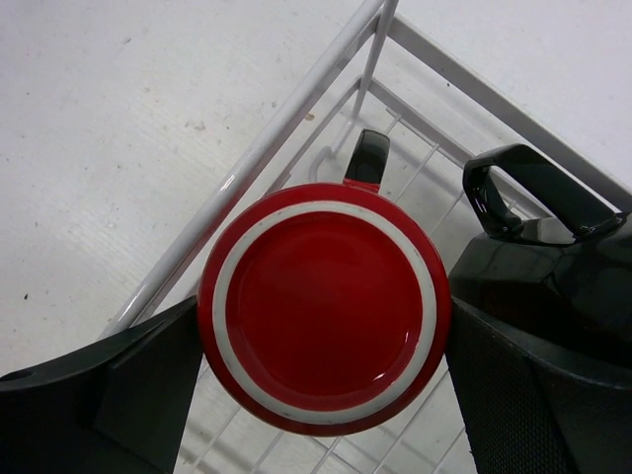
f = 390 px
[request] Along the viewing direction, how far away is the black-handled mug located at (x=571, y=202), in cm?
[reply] Looks like 13.3 centimeters.
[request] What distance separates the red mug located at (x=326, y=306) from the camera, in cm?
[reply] Approximately 12.0 centimeters.
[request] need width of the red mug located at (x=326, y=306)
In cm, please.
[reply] The red mug located at (x=326, y=306): about 7.6 centimeters.
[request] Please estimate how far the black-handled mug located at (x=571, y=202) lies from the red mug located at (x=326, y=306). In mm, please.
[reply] I'd say 92 millimeters.
